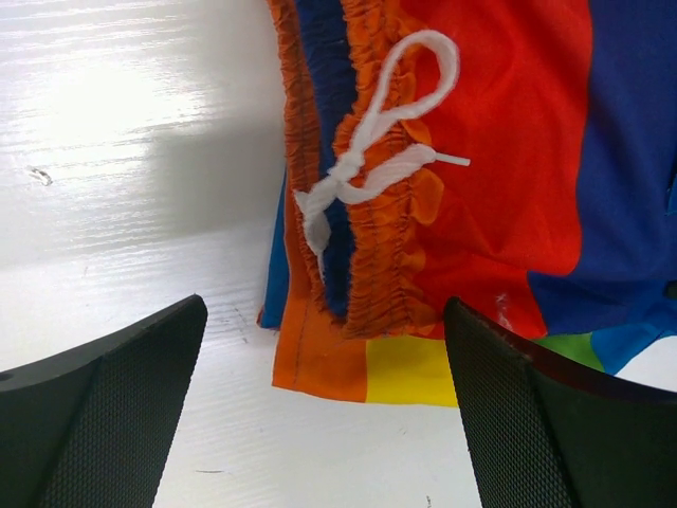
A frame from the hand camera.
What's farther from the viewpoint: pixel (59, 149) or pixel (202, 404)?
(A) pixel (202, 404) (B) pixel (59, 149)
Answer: A
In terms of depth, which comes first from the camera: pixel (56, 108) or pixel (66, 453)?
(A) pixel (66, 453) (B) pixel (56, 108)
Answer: A
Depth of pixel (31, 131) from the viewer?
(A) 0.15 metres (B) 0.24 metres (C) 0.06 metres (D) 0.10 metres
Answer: A
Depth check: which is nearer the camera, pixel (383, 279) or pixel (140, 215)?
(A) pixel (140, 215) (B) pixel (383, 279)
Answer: B
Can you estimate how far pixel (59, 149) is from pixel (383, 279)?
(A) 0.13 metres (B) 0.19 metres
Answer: A
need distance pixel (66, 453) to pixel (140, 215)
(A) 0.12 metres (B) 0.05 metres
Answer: A
